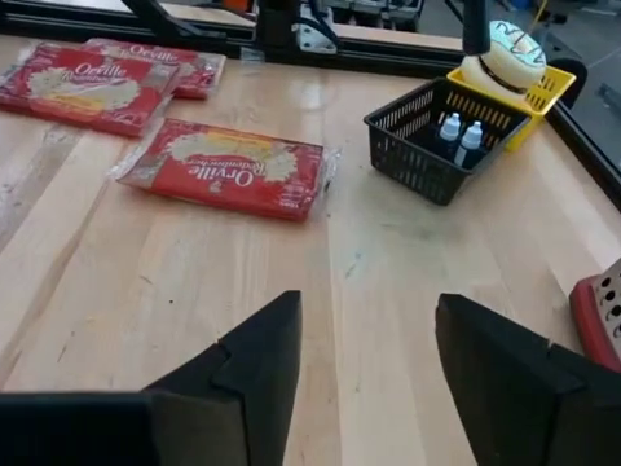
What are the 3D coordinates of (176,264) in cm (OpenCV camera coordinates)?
(-9.5, 2.3, 30.1)

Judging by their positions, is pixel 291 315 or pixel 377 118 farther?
pixel 377 118

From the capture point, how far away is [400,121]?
1.384 feet

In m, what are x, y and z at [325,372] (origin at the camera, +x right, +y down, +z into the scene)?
(0.009, 0.084, 0.251)

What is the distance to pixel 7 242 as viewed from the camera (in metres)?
0.301

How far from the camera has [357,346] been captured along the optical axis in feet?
0.874

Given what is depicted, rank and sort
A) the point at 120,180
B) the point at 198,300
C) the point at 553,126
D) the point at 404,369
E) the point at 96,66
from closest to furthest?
1. the point at 404,369
2. the point at 198,300
3. the point at 120,180
4. the point at 96,66
5. the point at 553,126

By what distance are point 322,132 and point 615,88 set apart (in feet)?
10.287

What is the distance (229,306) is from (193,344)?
35 mm

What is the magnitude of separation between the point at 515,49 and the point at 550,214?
17.6cm

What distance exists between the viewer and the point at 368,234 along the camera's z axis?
1.122ft

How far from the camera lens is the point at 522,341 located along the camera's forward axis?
2.89 inches

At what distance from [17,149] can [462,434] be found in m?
0.421

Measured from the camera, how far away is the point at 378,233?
344 millimetres

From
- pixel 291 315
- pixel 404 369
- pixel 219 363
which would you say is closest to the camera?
pixel 219 363

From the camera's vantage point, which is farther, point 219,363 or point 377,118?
point 377,118

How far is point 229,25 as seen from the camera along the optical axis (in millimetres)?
586

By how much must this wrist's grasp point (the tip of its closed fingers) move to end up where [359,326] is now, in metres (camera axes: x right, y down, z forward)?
(0.018, 0.043, 0.169)

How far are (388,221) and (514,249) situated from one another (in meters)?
0.109

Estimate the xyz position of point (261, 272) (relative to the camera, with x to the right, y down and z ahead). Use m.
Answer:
(-0.035, 0.029, 0.303)

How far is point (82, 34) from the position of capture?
21.40 inches

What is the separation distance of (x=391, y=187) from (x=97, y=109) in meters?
0.295

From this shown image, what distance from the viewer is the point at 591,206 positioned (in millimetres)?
407

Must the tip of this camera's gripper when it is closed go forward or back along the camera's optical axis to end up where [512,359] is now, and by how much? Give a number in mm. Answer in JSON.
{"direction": "back", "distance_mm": 41}

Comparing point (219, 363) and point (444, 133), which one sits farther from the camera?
point (444, 133)

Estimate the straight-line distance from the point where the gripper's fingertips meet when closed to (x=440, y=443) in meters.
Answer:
0.163

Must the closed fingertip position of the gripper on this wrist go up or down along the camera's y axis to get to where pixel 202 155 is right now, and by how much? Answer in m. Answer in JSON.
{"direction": "up", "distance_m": 0.086}
